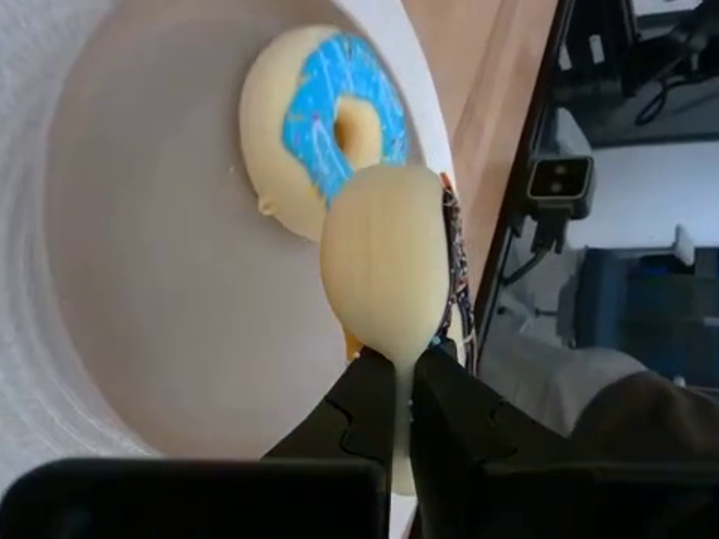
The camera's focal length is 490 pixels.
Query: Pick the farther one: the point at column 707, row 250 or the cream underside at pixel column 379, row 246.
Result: The point at column 707, row 250.
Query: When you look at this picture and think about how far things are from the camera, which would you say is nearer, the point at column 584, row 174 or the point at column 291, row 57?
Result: The point at column 291, row 57.
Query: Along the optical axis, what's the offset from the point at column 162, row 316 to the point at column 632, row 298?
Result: About 256.5 centimetres.
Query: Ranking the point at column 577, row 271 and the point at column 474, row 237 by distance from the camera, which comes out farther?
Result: The point at column 577, row 271.
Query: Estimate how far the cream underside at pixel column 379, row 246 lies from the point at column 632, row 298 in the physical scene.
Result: About 302.5 centimetres.
